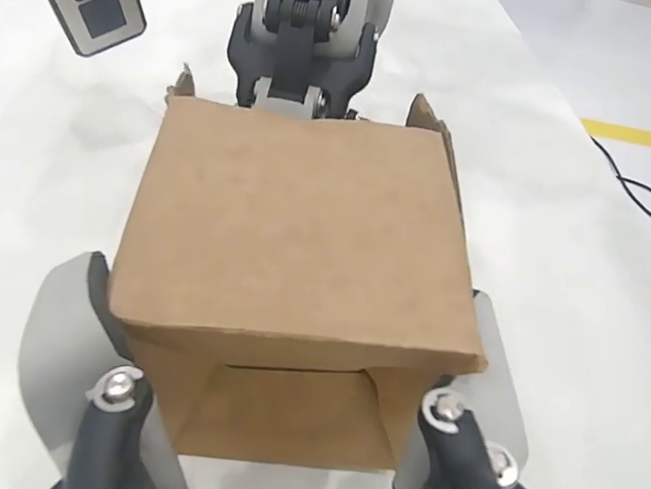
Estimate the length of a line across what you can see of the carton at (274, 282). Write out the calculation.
Actual size ≈ 7.6 cm
Edges: (110, 279), (472, 286)
Apparent size = √((472 − 110)² + (286 − 279)²) = 362 px
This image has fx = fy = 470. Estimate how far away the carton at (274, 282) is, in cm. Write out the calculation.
Depth = focal length × actual size / apparent size = 470 × 7.6 / 362 = 9.9 cm
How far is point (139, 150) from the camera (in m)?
0.235
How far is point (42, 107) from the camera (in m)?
0.242
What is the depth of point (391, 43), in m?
0.365
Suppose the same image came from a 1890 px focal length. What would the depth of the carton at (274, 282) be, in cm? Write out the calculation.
Depth = focal length × actual size / apparent size = 1890 × 7.6 / 362 = 39.7 cm
